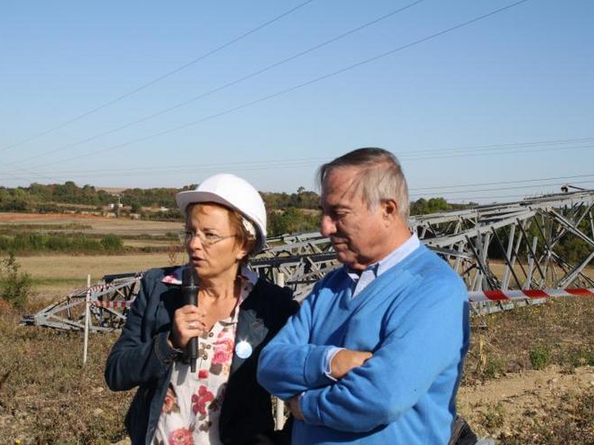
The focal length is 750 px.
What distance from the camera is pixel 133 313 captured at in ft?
9.09

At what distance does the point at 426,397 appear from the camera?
226 centimetres

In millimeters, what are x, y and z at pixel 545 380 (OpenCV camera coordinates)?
(2997, 1915, 9075)

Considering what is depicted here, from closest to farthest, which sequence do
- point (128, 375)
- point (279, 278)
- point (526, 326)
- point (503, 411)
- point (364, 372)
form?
1. point (364, 372)
2. point (128, 375)
3. point (279, 278)
4. point (503, 411)
5. point (526, 326)

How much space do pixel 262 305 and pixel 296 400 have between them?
54 centimetres

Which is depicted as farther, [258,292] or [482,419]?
[482,419]

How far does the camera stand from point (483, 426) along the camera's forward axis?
673 cm

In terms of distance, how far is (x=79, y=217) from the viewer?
3115 inches

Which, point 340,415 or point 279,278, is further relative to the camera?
point 279,278

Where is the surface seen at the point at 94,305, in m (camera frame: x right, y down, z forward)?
(-4.01, 1.65, 14.76)

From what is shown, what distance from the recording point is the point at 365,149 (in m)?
2.50

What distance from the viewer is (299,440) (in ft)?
7.95

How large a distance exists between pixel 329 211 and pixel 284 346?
0.46 metres

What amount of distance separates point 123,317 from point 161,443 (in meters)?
13.0

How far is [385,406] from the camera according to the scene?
6.91 feet

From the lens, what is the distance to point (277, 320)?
2.79 m

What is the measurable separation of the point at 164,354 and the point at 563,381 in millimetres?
7347

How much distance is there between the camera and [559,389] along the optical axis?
27.6 ft

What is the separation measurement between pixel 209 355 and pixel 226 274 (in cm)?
31

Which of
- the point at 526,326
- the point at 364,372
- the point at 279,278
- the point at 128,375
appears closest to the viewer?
the point at 364,372

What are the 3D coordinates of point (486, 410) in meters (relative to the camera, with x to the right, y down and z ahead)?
(1.84, 1.84, 7.32)

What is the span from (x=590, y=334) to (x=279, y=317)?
12.6m

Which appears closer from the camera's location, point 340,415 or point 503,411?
point 340,415
